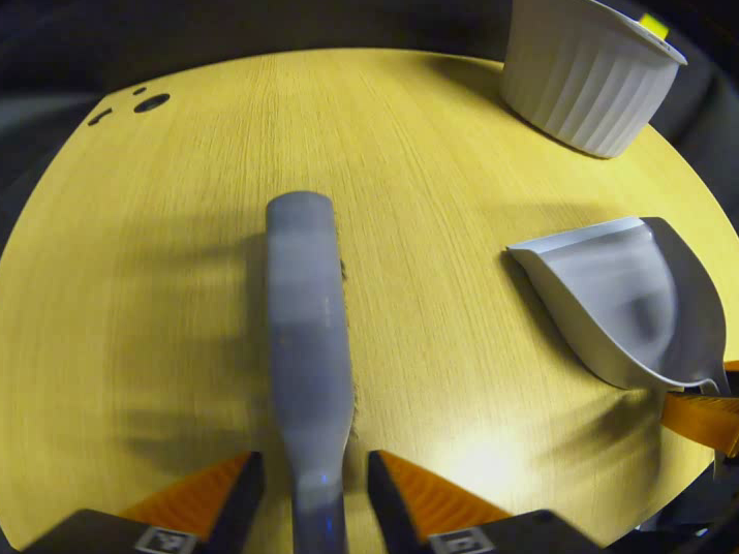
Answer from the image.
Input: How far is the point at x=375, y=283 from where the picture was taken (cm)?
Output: Roughly 19.5 centimetres
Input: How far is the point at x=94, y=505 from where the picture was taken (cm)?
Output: Roughly 10.2 centimetres
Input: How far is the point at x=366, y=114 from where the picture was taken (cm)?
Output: Roughly 28.5 centimetres
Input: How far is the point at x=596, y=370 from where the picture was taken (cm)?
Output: Roughly 16.6 centimetres
